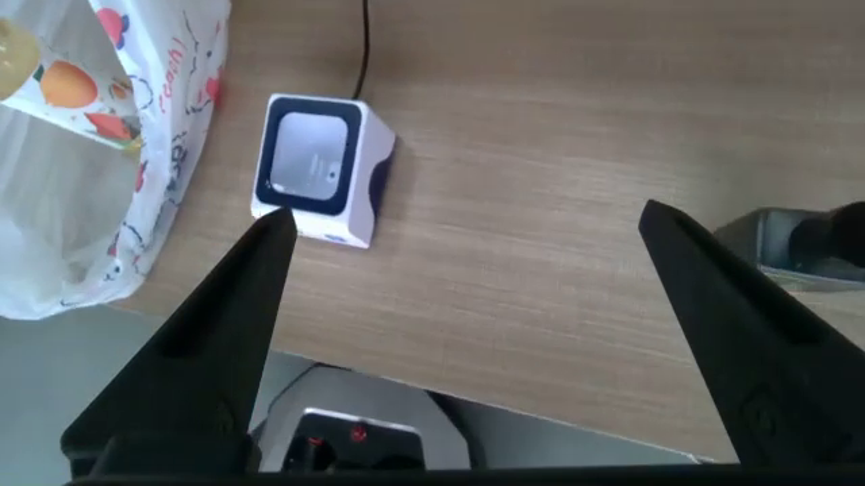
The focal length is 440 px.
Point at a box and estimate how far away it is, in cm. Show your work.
Pixel: (326, 155)
Opposite edges: (309, 237), (336, 99)
Apparent size = sqrt((336 - 309)^2 + (237 - 99)^2) = 141 px
Real size: about 11.6 cm
Distance from the camera = focal length * real size / apparent size = 440 * 11.6 / 141 = 36.2 cm
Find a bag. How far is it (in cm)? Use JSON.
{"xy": [91, 200], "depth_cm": 48.1}
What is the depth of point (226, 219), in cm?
44.0
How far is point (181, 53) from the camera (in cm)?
40.1
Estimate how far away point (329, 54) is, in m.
0.449
